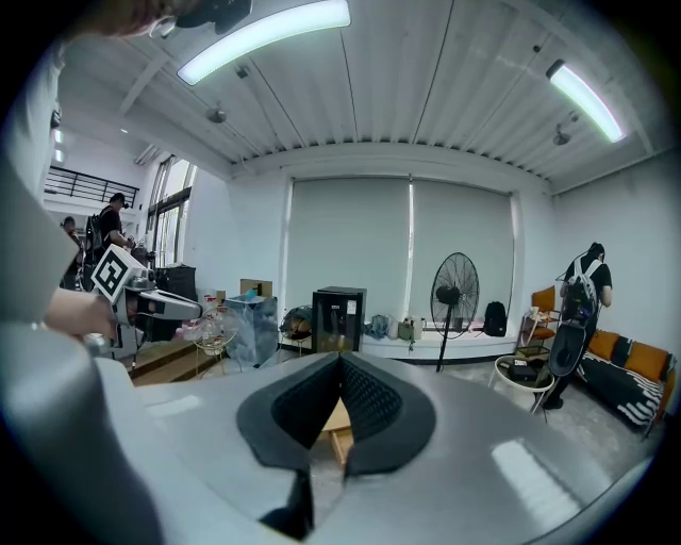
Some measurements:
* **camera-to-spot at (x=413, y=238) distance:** 2.0 metres
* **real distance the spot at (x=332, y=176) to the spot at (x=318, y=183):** 0.2 metres
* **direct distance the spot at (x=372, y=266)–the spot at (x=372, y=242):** 0.3 metres
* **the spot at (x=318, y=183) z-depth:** 2.2 metres
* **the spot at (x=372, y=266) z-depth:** 2.1 metres
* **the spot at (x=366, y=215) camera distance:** 2.1 metres
